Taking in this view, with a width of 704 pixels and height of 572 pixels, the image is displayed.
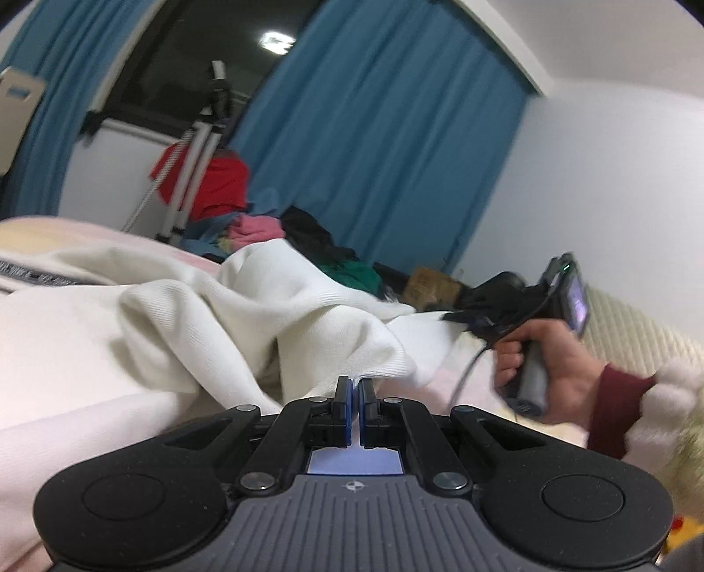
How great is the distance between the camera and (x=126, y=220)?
1.332 meters

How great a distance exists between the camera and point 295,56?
51.98 inches

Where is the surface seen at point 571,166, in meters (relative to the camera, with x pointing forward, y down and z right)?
(1.697, -0.898, 1.389)

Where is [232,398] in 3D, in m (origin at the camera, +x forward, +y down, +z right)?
(0.159, 0.050, -0.067)

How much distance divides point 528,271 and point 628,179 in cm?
90.6

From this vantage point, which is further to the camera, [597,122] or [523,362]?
[597,122]

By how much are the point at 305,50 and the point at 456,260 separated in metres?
1.796

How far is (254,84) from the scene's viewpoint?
4.716 ft

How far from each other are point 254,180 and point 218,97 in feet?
2.324

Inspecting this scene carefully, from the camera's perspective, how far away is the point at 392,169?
6.326ft

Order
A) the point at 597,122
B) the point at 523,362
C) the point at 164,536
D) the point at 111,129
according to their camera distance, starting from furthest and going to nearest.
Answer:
the point at 597,122, the point at 111,129, the point at 523,362, the point at 164,536

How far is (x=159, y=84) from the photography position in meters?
1.211

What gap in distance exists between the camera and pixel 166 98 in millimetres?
1266

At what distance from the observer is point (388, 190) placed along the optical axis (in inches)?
78.00

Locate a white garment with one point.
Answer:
[185, 317]

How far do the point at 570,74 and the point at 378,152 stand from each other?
181.6 cm

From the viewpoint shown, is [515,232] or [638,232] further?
[515,232]

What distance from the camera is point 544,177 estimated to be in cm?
187.5
